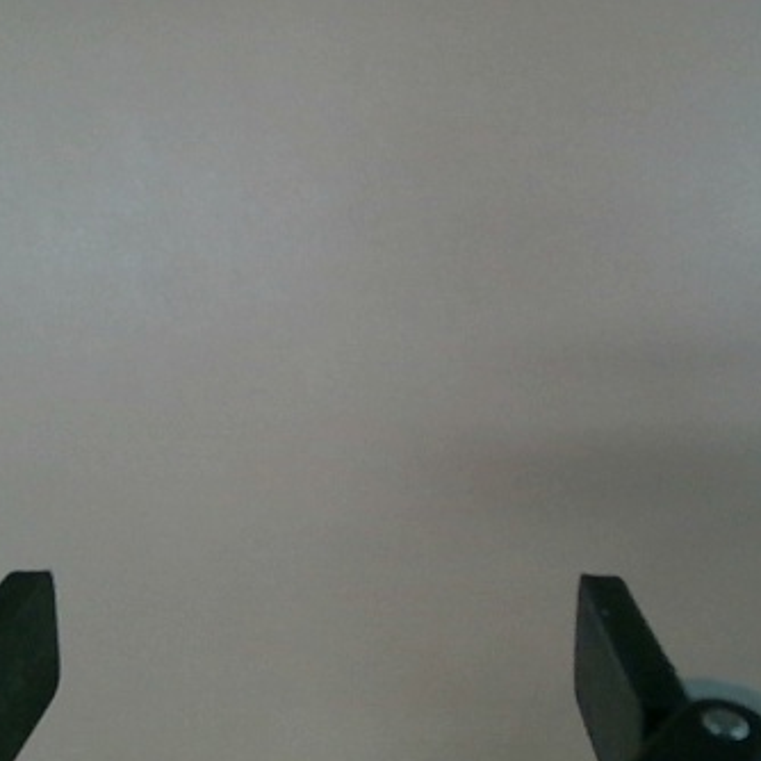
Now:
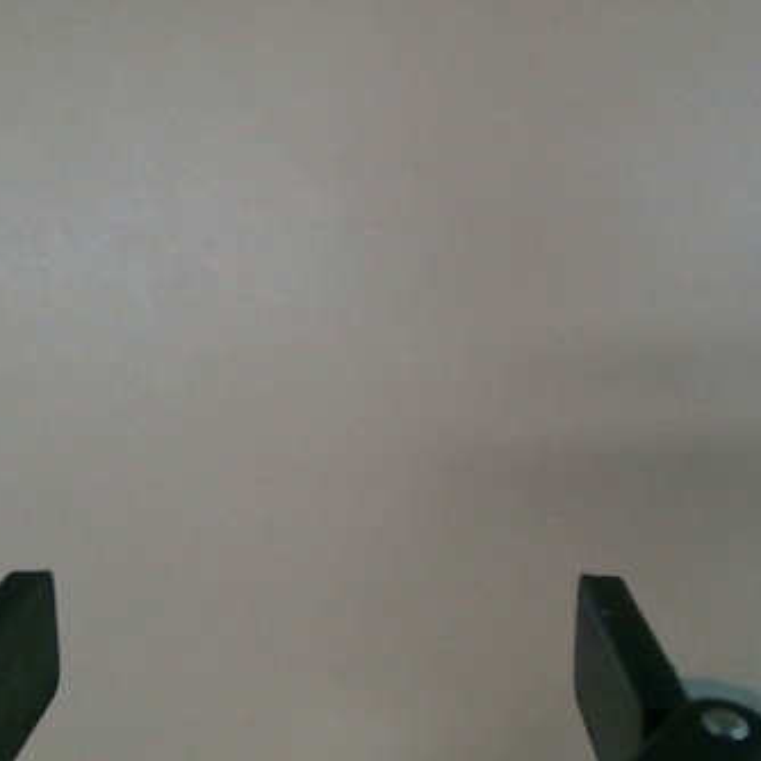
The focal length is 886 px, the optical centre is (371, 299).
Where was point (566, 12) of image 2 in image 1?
[581, 9]
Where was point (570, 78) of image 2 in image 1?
[583, 78]
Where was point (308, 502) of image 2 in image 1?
[299, 505]
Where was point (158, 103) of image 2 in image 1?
[156, 89]
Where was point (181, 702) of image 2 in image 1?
[161, 705]
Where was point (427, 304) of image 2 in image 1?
[427, 306]
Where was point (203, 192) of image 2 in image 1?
[201, 183]
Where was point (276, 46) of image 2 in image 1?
[281, 34]
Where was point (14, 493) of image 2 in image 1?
out of view
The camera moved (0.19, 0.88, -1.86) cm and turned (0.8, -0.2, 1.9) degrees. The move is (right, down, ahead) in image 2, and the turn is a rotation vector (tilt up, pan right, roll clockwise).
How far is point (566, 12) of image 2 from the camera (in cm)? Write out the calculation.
In image 1: (581, 9)
Lens distortion: small
With the camera's turn undone = (581, 9) rotated by (-0.8, 0.2, -1.9) degrees = (574, 16)
Disparity in x = 574 − 566 = 8 px, too small to triangulate
Estimated depth ≈ 61.5 cm
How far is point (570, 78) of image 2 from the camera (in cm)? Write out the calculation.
In image 1: (583, 78)
Lens distortion: small
With the camera's turn undone = (583, 78) rotated by (-0.8, 0.2, -1.9) degrees = (578, 84)
Disparity in x = 578 − 570 = 8 px, too small to triangulate
Estimated depth ≈ 61.5 cm
